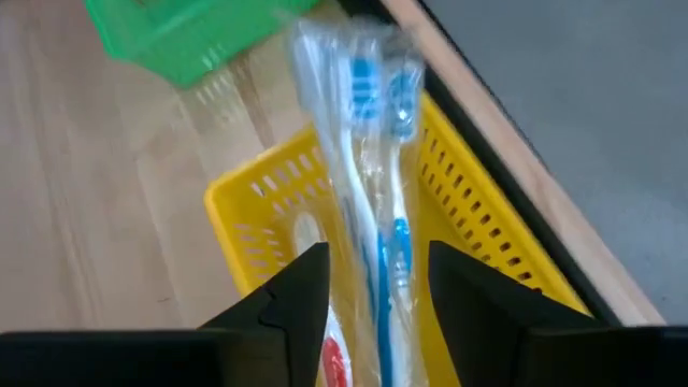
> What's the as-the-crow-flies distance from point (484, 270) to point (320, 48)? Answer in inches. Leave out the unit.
4.3
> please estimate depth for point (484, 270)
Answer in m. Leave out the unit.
0.082
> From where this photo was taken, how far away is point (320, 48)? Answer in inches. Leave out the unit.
5.6
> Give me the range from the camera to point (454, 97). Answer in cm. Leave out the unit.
20.7
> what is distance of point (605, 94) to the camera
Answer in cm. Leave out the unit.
81.8
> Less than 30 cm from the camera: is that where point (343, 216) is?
yep
